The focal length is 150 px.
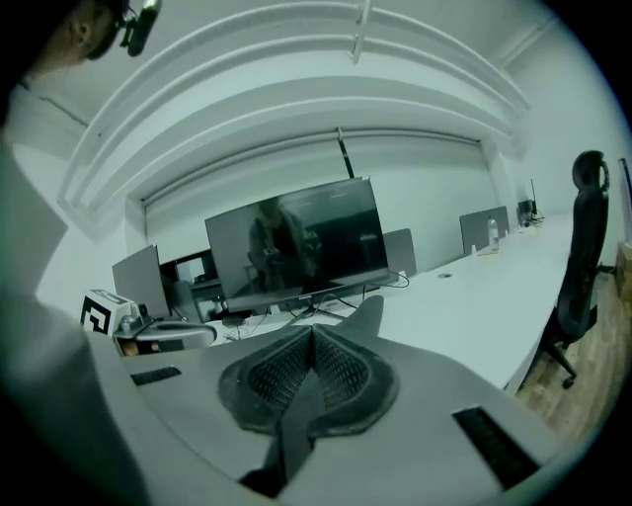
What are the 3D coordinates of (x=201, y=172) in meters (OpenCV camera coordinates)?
(-0.838, -0.578, 0.884)

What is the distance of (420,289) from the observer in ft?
1.774

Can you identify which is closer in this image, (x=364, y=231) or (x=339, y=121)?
(x=364, y=231)

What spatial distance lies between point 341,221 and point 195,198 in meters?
1.128

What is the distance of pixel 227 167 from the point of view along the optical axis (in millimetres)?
926

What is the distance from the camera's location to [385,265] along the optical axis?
497mm

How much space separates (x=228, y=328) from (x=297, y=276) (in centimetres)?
42.6

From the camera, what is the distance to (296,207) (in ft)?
1.600

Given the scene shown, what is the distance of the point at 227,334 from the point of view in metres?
0.518

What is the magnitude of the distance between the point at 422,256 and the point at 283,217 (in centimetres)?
100.7

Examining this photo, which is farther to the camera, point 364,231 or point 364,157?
point 364,157

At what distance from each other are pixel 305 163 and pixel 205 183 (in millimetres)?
762

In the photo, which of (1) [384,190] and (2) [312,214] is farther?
(1) [384,190]

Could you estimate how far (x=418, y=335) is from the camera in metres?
0.304

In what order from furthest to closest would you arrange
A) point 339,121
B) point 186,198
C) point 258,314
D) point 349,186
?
point 186,198 → point 339,121 → point 258,314 → point 349,186

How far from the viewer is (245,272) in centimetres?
50.6

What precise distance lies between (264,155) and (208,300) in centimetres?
111.9

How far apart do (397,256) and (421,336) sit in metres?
0.428

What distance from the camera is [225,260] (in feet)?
1.655

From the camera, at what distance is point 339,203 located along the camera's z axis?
48.5cm

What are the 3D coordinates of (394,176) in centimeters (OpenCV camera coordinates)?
(58.1, -53.3, 94.3)

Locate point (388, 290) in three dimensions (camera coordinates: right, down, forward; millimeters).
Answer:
(337, 183, 625)

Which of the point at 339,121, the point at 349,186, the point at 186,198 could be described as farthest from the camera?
the point at 186,198
